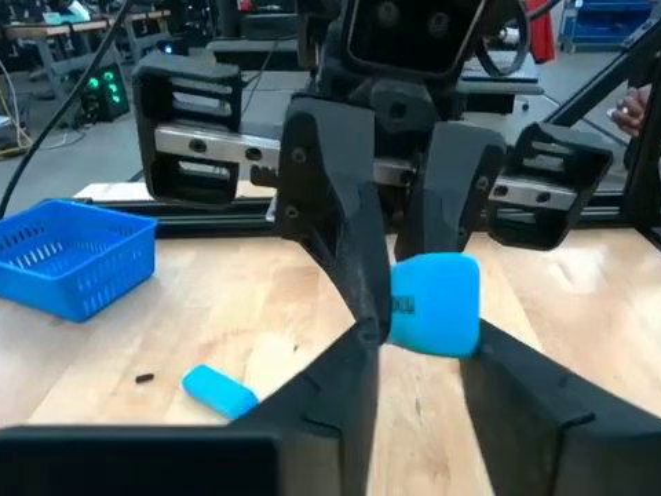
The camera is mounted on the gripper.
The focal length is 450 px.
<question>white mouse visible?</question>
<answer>no</answer>
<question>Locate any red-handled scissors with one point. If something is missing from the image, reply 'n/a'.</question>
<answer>n/a</answer>
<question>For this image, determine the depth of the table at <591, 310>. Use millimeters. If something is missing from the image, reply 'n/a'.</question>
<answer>370</answer>
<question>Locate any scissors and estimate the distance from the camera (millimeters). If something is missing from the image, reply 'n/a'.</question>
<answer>n/a</answer>
